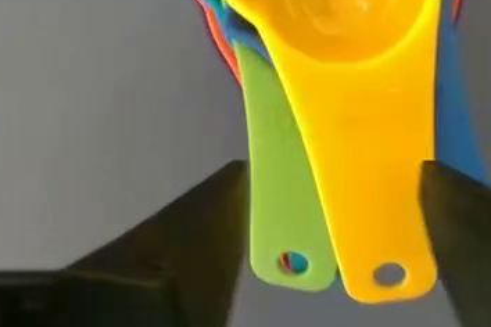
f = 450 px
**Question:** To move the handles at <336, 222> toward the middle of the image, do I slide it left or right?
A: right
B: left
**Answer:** B: left

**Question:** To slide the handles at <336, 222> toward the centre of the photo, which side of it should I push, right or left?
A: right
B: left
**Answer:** A: right

